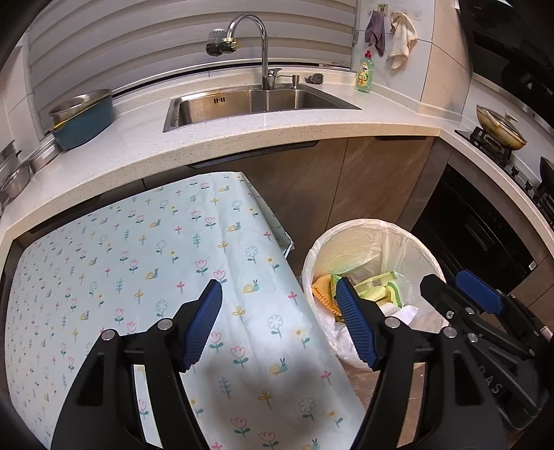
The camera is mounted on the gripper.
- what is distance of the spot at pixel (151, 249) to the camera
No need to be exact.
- 272 millimeters.
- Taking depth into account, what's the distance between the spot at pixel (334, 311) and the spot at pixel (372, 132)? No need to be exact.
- 467 millimeters.
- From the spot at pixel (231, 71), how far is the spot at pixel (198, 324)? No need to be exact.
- 973 millimeters.
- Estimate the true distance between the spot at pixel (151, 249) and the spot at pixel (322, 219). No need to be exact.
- 562 millimeters.
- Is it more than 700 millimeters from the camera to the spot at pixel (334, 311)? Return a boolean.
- False
